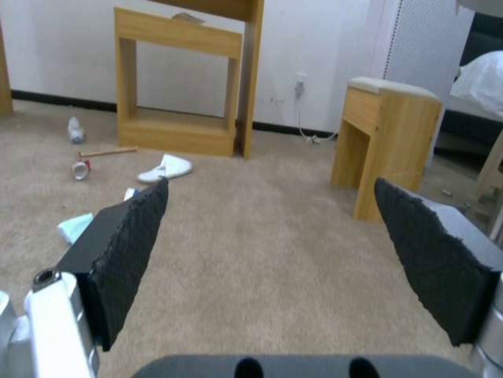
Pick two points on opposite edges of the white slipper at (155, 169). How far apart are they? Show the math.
Actual size ≈ 21.7 cm
Edge pixels: (137, 175), (187, 160)
Size in the image = √((187 - 137)² + (175 - 160)²) = 52 px
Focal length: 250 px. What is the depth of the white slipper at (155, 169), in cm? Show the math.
Depth = focal length · actual size / size in the image = 250 · 21.7 / 52 = 104.3 cm
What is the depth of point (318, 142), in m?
1.96
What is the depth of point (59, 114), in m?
1.50
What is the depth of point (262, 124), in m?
2.00
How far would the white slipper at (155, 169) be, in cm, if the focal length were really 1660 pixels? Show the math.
Depth = focal length · actual size / size in the image = 1660 · 21.7 / 52 = 692.7 cm
